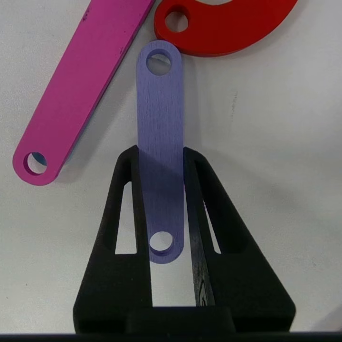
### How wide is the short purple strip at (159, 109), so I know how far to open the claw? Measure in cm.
1.6

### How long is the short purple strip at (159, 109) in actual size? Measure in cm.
8.8

